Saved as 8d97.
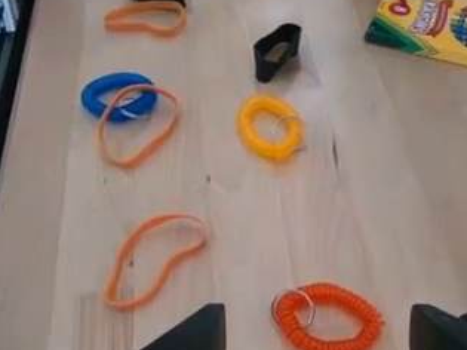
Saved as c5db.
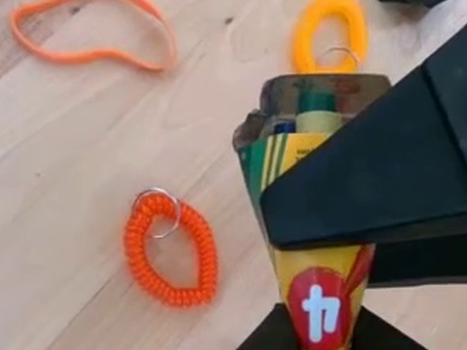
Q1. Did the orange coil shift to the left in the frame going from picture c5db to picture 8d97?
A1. no

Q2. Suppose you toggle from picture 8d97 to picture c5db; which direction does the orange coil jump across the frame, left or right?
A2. left

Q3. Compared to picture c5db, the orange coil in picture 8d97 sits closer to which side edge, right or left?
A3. right

